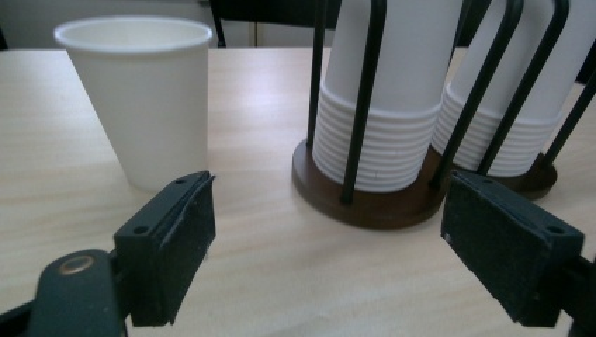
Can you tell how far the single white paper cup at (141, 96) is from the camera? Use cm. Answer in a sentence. Seen from the camera, the single white paper cup at (141, 96) lies at a depth of 15.1 cm.
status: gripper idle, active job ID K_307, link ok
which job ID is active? K_307
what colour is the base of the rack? The base of the rack is dark brown.
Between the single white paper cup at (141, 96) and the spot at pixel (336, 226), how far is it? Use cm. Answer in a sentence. The distance from the spot at pixel (336, 226) to the single white paper cup at (141, 96) is 12.7 cm.
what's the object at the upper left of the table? It's a paper cup standing upright.
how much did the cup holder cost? can't tell from a photo
